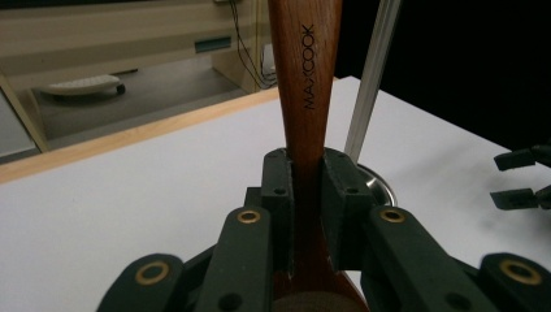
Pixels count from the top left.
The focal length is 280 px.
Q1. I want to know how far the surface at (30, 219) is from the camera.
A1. 318 millimeters

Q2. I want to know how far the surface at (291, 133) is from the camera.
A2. 95 millimeters

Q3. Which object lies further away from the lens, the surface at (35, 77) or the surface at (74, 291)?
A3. the surface at (35, 77)

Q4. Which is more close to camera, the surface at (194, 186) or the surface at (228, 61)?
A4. the surface at (194, 186)

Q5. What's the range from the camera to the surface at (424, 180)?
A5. 407 millimeters

